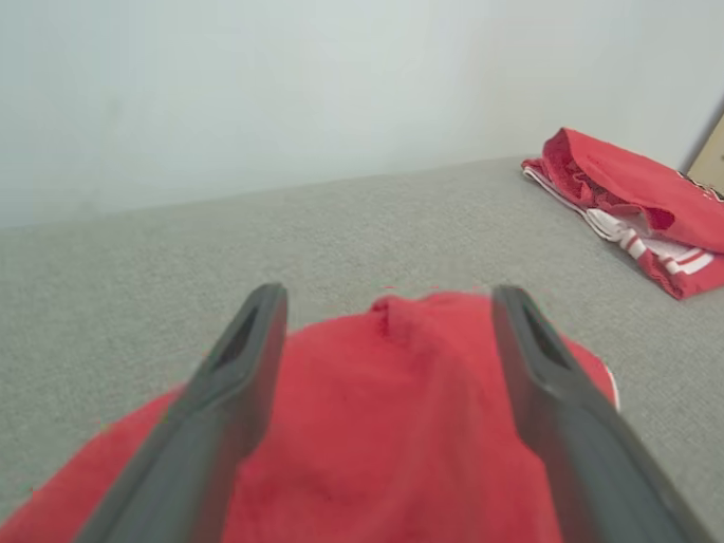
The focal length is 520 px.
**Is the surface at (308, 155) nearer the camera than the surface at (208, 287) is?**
no

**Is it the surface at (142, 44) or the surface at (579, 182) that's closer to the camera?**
the surface at (142, 44)

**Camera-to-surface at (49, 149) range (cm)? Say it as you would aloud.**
forty centimetres

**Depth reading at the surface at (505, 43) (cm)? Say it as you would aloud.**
sixty centimetres

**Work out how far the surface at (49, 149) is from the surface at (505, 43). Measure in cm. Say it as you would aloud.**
fifty centimetres

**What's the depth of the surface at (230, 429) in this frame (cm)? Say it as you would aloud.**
eight centimetres

